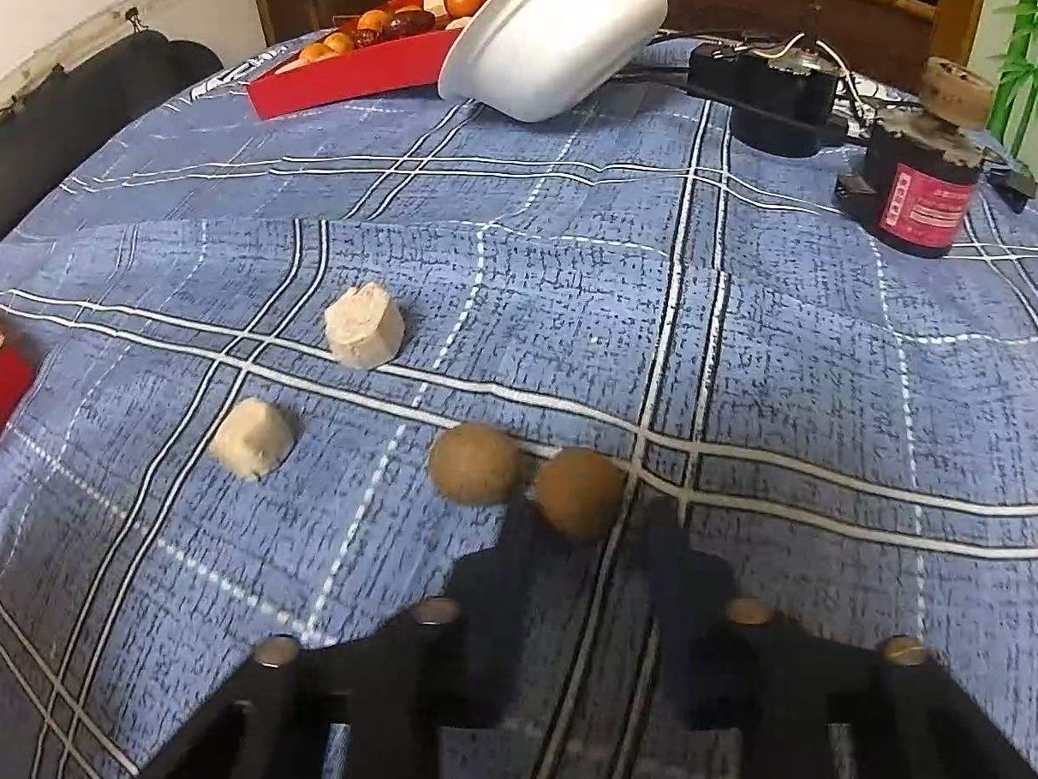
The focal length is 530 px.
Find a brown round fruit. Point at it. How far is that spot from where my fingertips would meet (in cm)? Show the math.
Where the fingertips would meet: pixel (590, 532), depth ≈ 12.9 cm
Brown round fruit: pixel (576, 484), depth ≈ 11.6 cm
Forward = object depth - fingertip depth = 11.6 - 12.9 = -1.3 cm
Right of the fingertips ≈ -0.3 cm
Down from the fingertips ≈ -1.5 cm
Total distance = √(forward² + right² + down²) = √((-1.3)² + (-0.3)² + (-1.5)²) = 2.0 cm
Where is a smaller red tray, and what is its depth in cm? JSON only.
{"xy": [410, 62], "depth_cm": 28.1}
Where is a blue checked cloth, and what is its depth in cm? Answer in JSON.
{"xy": [904, 445], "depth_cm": 13.9}
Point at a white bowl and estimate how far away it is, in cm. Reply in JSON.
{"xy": [586, 4], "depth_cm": 19.1}
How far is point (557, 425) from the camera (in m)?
0.146
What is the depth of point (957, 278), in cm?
18.6
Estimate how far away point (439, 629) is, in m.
0.073
